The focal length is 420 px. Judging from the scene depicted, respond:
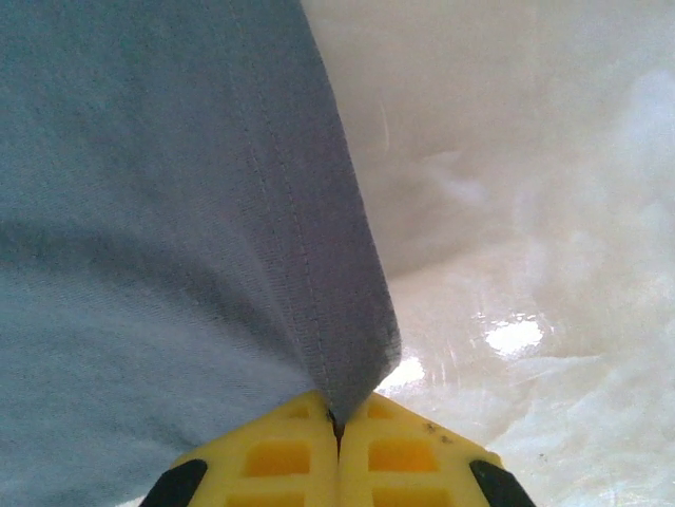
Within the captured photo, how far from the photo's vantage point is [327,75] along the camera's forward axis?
3.89 inches

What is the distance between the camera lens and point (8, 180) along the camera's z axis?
11.0cm

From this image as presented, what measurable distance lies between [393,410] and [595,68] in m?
0.090

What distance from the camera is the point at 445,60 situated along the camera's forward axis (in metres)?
0.097

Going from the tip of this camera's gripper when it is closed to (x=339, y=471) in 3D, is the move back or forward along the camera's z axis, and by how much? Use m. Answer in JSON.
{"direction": "back", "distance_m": 0.032}

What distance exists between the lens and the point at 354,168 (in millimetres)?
107

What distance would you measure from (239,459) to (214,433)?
0.256 feet

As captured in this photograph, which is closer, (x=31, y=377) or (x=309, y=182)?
(x=309, y=182)

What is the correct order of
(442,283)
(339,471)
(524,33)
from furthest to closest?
1. (442,283)
2. (524,33)
3. (339,471)

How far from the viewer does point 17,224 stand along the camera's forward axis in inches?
4.48

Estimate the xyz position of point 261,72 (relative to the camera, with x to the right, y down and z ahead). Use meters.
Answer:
(-0.018, -0.044, 0.097)

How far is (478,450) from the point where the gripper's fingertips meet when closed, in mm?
35

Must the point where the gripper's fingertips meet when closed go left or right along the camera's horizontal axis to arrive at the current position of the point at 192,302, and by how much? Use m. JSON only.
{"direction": "left", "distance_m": 0.041}

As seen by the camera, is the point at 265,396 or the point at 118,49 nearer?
the point at 118,49

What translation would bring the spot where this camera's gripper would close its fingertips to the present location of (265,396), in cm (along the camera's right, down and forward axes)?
(-2.3, 0.7, 3.4)

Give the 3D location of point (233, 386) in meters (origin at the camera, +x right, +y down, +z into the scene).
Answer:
(-0.032, 0.039, 0.128)

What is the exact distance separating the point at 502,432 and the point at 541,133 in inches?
3.61

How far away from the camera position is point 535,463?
13.5cm

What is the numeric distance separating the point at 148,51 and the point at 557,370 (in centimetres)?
14.1

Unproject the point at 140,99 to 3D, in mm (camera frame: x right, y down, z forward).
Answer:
(-49, -39, 102)

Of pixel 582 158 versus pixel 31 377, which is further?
pixel 31 377

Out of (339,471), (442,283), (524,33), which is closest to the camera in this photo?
(339,471)

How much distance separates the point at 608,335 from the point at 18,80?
172mm

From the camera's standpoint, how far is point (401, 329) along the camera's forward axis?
0.121 metres

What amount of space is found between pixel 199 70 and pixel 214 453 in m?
0.083

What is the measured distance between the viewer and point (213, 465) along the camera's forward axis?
2.45 inches

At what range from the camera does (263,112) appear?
0.099 m
